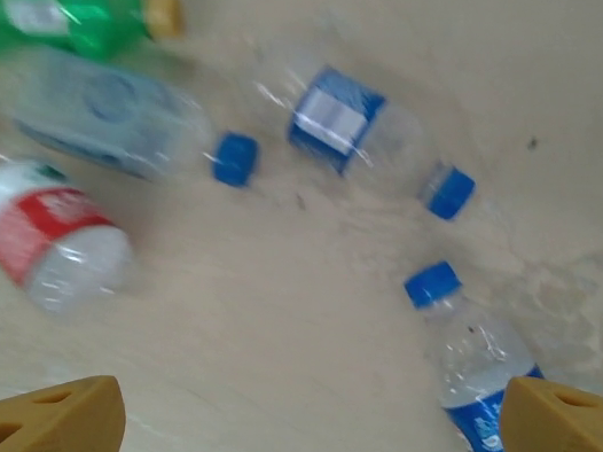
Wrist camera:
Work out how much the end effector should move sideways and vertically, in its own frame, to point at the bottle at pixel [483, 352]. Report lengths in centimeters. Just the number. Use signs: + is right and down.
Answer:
(+8.9, +8.7)
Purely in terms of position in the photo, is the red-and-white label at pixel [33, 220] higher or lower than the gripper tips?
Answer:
higher
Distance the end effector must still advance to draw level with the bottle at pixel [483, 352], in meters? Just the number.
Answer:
0.114
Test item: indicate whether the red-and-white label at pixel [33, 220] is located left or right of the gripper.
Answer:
left
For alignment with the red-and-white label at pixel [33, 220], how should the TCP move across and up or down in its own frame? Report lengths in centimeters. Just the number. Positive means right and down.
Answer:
(-14.7, +2.7)
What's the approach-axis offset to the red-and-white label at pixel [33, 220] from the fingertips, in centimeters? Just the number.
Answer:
14.4
